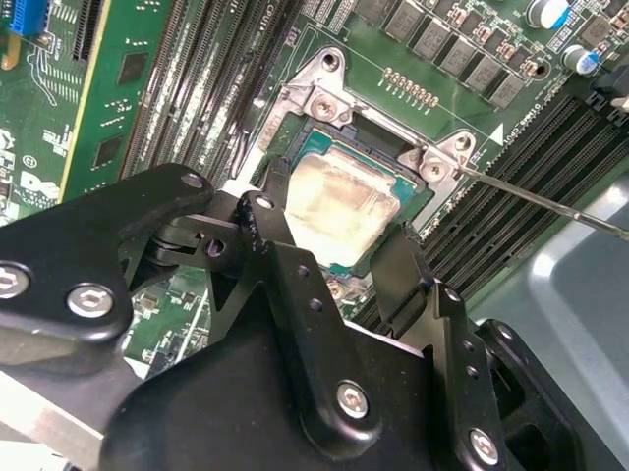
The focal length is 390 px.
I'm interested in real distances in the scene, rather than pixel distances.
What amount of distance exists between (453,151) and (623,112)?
0.170 ft

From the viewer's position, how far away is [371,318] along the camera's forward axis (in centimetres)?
19.3

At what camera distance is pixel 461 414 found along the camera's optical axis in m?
0.07

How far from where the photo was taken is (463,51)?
0.387 feet

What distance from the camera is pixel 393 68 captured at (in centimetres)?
12.7

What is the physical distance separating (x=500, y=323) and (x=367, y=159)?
6.9cm

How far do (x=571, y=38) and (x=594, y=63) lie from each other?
0.01 m

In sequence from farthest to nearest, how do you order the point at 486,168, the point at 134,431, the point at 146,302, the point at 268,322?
the point at 146,302 > the point at 486,168 > the point at 268,322 > the point at 134,431

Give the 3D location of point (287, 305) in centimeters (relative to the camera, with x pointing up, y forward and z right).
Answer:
(-1.4, 7.6, -0.5)

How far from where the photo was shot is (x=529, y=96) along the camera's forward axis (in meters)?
0.13

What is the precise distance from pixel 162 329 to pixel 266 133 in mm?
124

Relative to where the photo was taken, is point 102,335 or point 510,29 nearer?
point 102,335

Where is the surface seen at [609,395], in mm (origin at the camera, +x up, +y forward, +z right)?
(-53, 125, 96)

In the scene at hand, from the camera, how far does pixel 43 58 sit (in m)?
0.13

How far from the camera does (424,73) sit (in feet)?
0.42

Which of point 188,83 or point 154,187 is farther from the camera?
point 188,83

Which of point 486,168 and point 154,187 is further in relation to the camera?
point 486,168

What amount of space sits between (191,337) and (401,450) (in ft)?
0.53

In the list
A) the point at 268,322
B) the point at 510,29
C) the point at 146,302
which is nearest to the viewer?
the point at 268,322

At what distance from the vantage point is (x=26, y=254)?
0.06 m

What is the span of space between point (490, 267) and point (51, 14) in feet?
0.62

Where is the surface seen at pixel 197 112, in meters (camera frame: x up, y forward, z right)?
(0.042, 0.135, -0.040)

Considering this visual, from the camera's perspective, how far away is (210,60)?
0.410 ft
